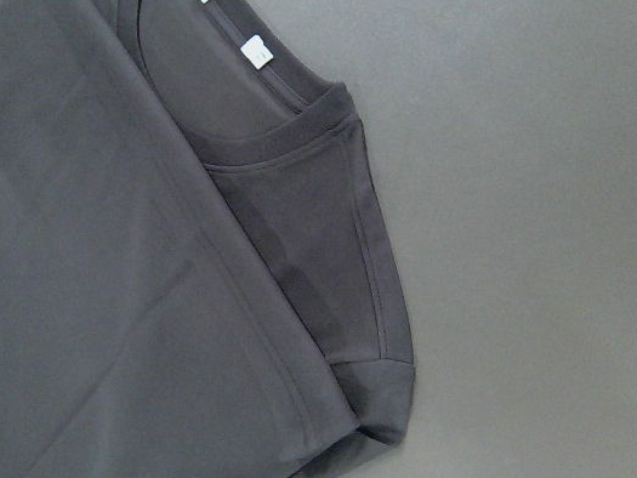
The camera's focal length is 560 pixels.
camera depth of point (550, 147):
10.8 in.
point (619, 472)-point (108, 442) closer to camera:
Point (619, 472).
estimated 3D distance, point (141, 199) to point (296, 103):
4.7 in.
point (86, 465) observed depth:
14.4 in.
viewer distance to point (294, 339):
12.3 in.
depth of point (141, 199):
14.0 in.
3D dist point (294, 339) to point (550, 147):
6.5 in.
point (296, 103) range from camera:
12.6 in.
